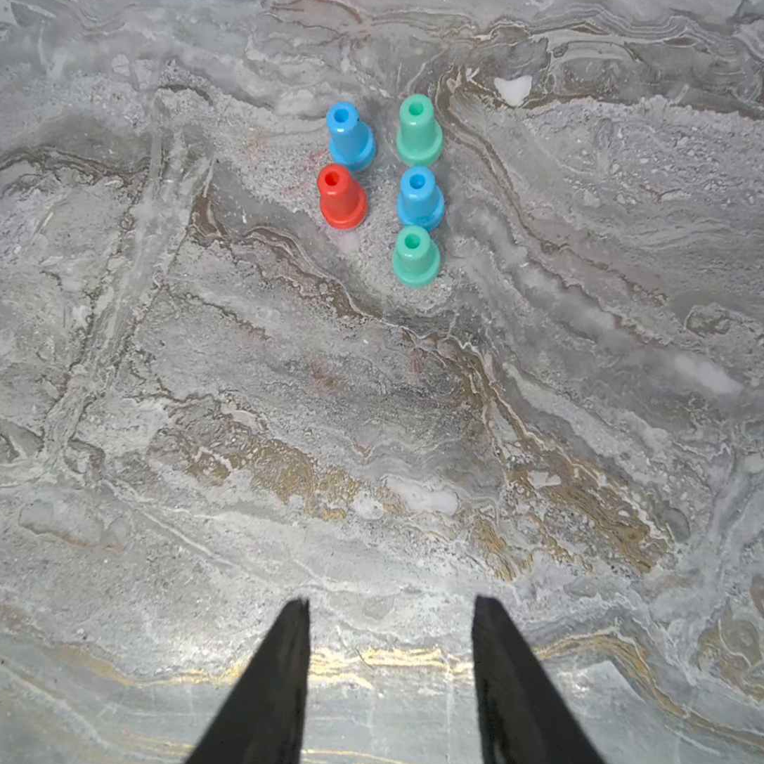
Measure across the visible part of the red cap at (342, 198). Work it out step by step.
Real size: about 3.3 cm
Edge pixels: (339, 165), (346, 230)
Size in pixels = sqrt((346 - 339)^2 + (230 - 165)^2) = 65 px
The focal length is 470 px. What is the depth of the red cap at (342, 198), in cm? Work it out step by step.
Depth = focal length * real size / size in pixels = 470 * 3.3 / 65 = 23.9 cm
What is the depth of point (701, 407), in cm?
23.8
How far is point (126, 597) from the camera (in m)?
0.259
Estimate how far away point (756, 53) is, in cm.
26.0
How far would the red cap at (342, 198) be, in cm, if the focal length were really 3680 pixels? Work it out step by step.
Depth = focal length * real size / size in pixels = 3680 * 3.3 / 65 = 186.8 cm
